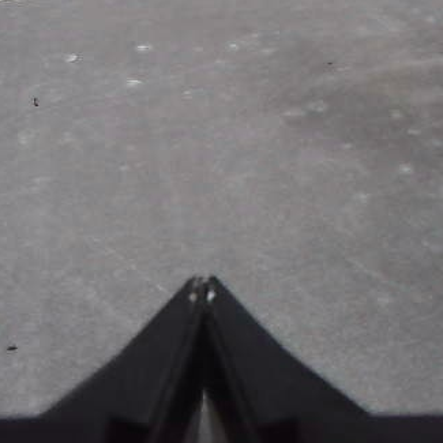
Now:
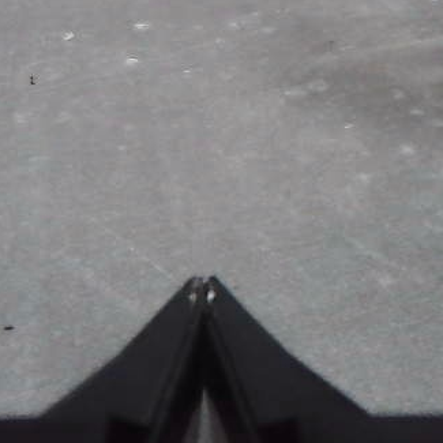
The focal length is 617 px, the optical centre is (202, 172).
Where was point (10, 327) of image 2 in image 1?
[13, 347]
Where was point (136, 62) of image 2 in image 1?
[138, 83]
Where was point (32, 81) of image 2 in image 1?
[35, 102]
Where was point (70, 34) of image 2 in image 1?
[72, 56]
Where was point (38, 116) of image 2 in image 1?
[42, 137]
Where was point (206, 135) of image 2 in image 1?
[207, 155]
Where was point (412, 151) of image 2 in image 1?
[410, 171]
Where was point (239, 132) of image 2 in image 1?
[239, 153]
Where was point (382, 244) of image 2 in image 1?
[381, 263]
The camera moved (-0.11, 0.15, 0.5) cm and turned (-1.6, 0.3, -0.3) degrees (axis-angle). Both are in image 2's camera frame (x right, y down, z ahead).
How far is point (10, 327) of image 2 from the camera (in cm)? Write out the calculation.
Match in image 1: (13, 347)
Lens distortion: small
Without the rotation = (13, 347) rotated by (1.6, -0.3, 0.3) degrees = (10, 328)
Parallax in y = 328 - 327 = 1 px, too small to triangulate
Depth ~ 27.2 cm
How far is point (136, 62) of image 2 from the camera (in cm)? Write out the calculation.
Match in image 1: (138, 83)
Lens distortion: small
Without the rotation = (138, 83) rotated by (1.6, -0.3, 0.3) degrees = (135, 65)
Parallax in y = 65 - 62 = 3 px, too small to triangulate
Depth ~ 47.8 cm
